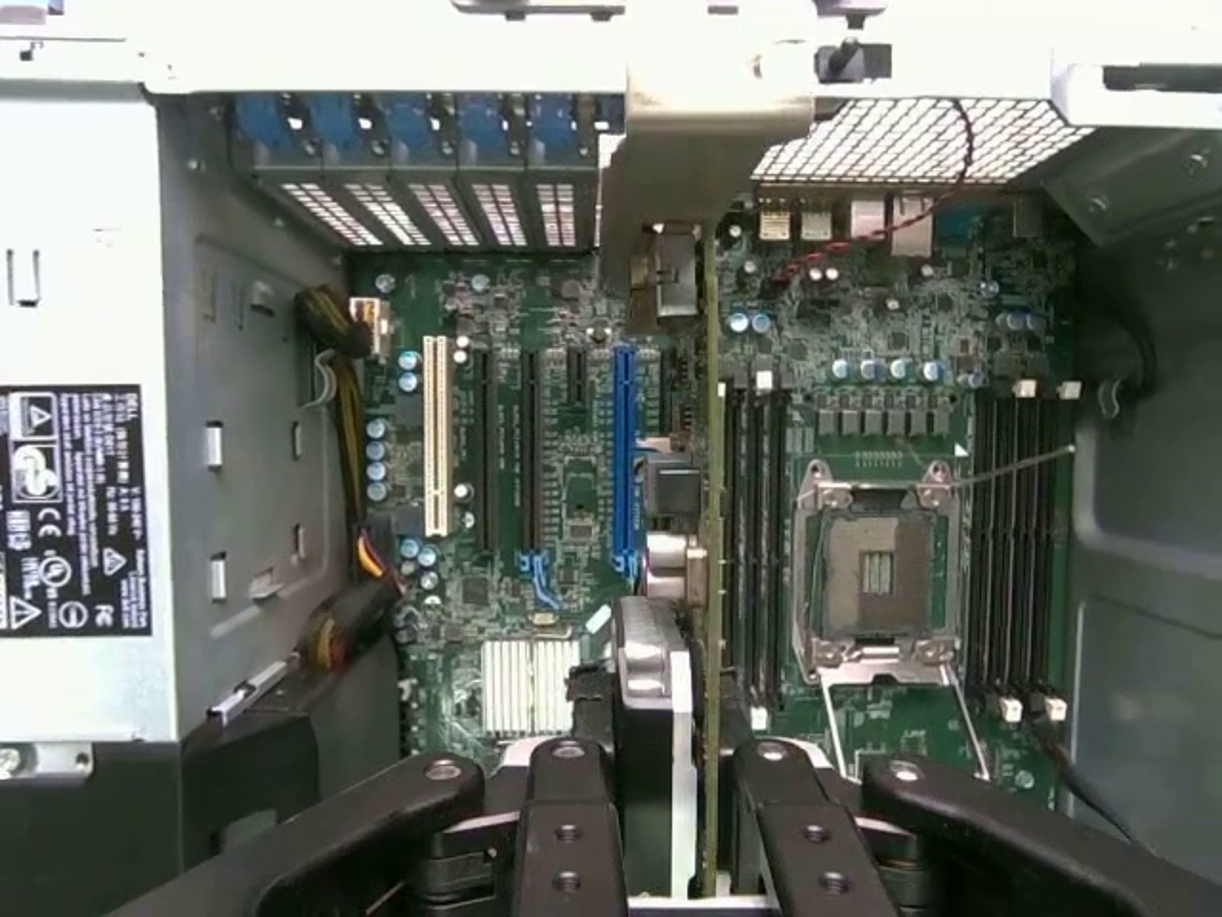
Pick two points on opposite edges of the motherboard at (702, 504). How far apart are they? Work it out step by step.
Real span ~ 31.9 cm
Edges: (370, 509), (1069, 500)
Span in pixels = sqrt((1069 - 370)**2 + (509 - 500)**2) = 699 px
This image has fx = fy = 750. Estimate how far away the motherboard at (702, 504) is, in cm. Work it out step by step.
Depth = focal length * real span / span in pixels = 750 * 31.9 / 699 = 34.2 cm
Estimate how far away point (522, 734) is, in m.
0.34
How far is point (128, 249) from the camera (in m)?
0.19
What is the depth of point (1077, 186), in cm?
27.2
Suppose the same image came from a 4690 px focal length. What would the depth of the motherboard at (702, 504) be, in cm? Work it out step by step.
Depth = focal length * real span / span in pixels = 4690 * 31.9 / 699 = 214.0 cm
